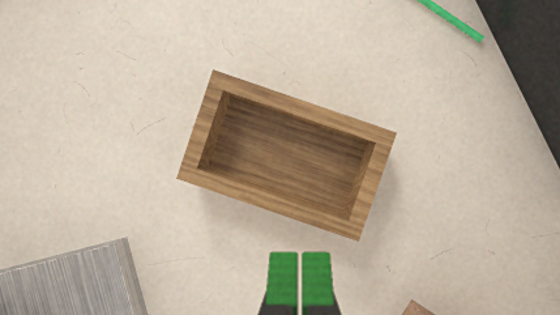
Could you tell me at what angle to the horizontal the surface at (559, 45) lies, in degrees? 90 deg
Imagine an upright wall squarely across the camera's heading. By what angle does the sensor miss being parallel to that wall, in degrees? 86 deg
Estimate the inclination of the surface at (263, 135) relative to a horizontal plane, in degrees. 0 deg
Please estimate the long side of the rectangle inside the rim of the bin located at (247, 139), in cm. 8 cm
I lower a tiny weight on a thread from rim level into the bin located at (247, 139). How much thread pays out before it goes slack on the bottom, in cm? 2 cm
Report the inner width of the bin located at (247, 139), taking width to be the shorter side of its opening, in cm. 4 cm
